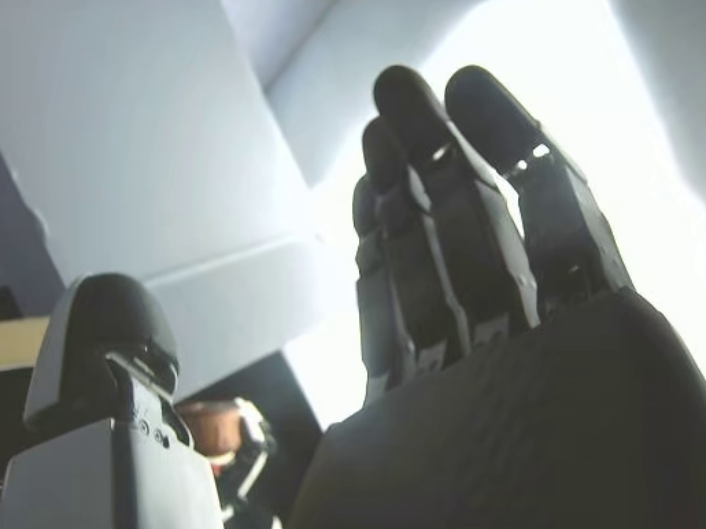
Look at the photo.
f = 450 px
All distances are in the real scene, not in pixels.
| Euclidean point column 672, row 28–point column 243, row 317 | 256mm. |
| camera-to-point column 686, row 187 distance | 214mm. |
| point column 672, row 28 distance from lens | 202mm. |
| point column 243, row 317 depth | 248mm. |
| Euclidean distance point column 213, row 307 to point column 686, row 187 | 250mm. |
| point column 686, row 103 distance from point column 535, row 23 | 97mm. |
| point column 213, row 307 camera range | 241mm. |
